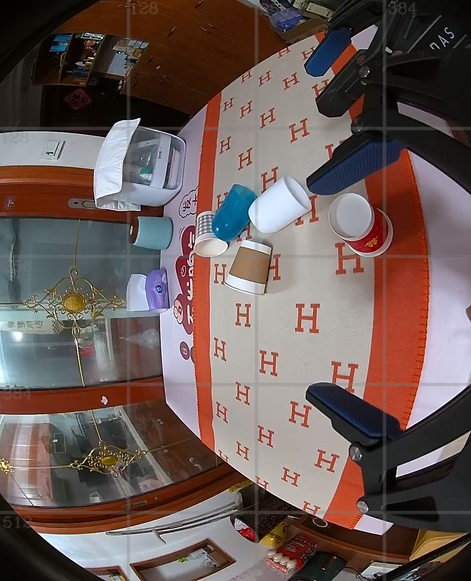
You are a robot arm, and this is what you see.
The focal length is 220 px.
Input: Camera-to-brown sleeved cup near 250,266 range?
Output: 361 mm
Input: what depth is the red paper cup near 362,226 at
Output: 203 mm
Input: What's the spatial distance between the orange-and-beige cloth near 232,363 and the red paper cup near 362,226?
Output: 381 mm
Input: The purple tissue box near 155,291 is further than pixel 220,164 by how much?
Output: 182 mm
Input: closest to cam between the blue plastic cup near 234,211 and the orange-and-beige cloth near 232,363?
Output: the blue plastic cup
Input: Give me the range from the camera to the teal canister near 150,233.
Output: 649 mm
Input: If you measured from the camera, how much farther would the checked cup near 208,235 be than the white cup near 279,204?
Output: 128 mm
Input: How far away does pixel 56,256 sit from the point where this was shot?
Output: 548 mm
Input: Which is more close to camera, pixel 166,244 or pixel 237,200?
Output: pixel 237,200
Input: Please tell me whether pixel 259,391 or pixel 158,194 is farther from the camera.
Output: pixel 158,194
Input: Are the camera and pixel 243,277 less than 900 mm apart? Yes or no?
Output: yes
